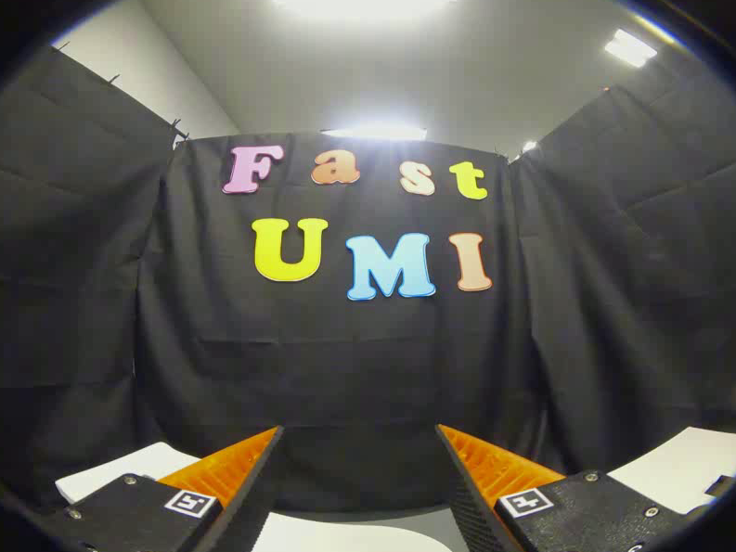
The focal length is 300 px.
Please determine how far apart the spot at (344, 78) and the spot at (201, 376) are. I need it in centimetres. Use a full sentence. The 3D distance between the spot at (344, 78) and the spot at (201, 376) comes to 323.5 cm.
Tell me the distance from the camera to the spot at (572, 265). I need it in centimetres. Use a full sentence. The spot at (572, 265) sits 105.7 cm from the camera.
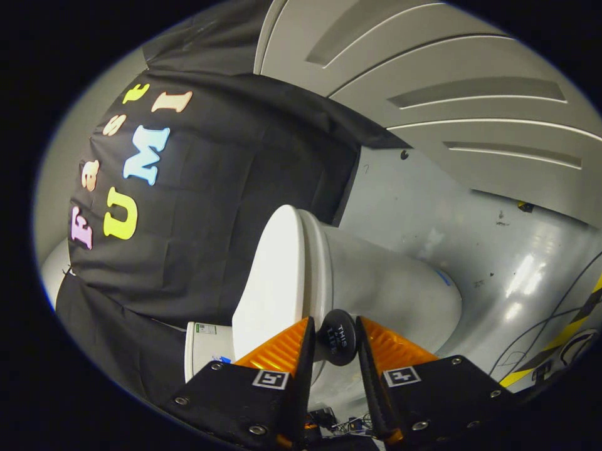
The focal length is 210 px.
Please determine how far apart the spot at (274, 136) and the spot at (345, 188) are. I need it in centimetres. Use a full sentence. The 3D distance between the spot at (274, 136) and the spot at (345, 188) comes to 50.2 cm.
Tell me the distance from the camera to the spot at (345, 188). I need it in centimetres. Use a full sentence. The spot at (345, 188) sits 106.9 cm from the camera.
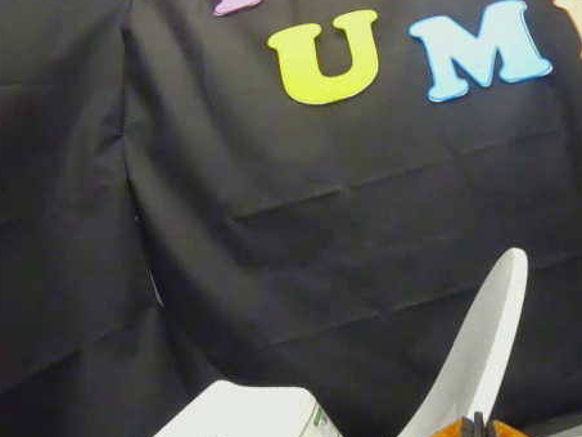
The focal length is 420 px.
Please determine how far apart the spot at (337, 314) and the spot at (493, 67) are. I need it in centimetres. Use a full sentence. The 3D distance between the spot at (337, 314) and the spot at (493, 67) comes to 90.4 cm.
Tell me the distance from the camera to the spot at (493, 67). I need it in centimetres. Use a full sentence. The spot at (493, 67) sits 103.3 cm from the camera.
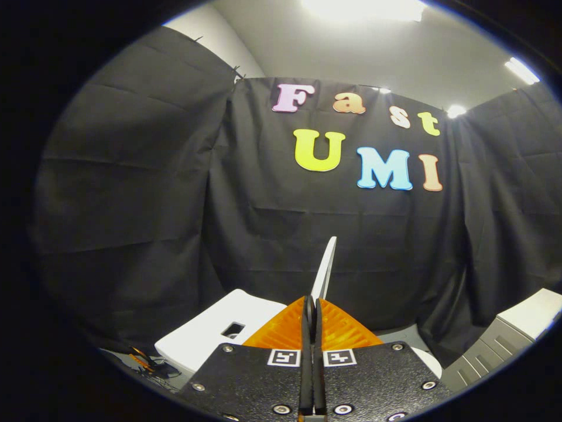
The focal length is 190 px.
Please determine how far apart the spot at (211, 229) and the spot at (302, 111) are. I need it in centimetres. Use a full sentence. The 3D distance between the spot at (211, 229) and the spot at (302, 111) comes to 108.1 cm.
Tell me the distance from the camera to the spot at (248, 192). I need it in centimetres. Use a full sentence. The spot at (248, 192) sits 109.7 cm from the camera.
